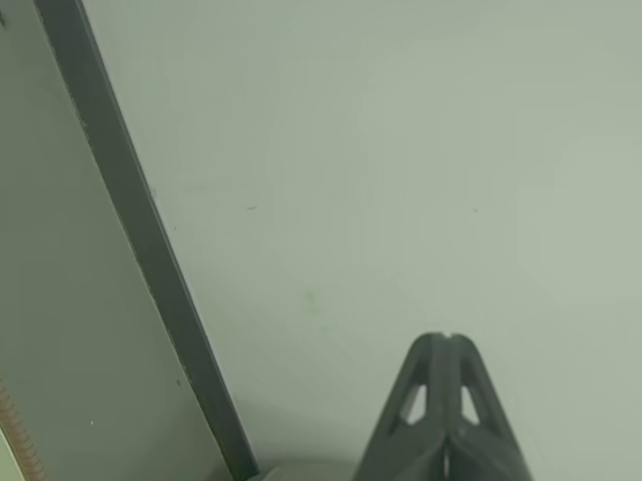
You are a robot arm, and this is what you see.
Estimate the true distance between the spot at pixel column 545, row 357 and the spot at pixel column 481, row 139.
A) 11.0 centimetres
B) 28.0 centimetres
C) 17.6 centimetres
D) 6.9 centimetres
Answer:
B) 28.0 centimetres
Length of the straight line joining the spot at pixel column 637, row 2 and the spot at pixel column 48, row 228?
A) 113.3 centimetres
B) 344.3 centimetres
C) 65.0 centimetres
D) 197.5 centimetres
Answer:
C) 65.0 centimetres
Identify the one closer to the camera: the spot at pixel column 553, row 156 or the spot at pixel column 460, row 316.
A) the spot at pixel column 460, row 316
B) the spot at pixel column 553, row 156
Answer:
B) the spot at pixel column 553, row 156
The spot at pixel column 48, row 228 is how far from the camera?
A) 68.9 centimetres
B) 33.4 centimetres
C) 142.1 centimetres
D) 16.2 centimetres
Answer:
A) 68.9 centimetres
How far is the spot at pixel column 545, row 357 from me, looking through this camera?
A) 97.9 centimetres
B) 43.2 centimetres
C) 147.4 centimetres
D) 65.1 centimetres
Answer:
D) 65.1 centimetres
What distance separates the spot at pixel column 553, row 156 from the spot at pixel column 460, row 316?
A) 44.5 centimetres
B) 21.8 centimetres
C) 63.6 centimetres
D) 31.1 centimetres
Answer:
B) 21.8 centimetres
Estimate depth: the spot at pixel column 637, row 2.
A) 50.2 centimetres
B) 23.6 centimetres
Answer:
A) 50.2 centimetres
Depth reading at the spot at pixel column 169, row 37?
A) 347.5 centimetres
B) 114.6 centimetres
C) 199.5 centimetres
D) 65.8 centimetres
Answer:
D) 65.8 centimetres
